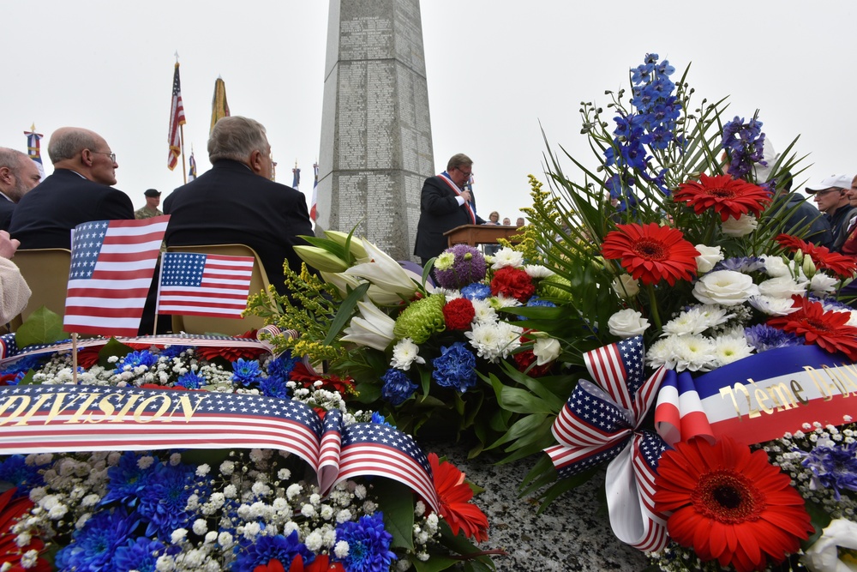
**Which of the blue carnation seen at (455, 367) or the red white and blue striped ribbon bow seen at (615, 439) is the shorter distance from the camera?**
The red white and blue striped ribbon bow

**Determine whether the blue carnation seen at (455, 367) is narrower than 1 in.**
No

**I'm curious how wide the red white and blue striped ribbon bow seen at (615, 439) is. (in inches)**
4.7 in

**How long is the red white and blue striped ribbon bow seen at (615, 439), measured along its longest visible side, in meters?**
0.214 m

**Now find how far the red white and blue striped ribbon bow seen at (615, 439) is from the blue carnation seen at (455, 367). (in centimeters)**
24.3 cm

